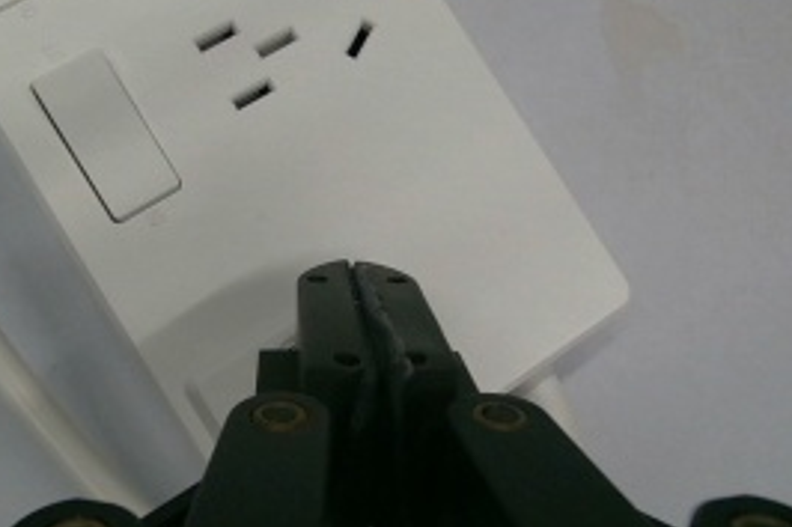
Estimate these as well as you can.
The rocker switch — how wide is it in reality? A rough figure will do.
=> about 13 mm
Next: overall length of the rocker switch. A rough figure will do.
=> about 29 mm
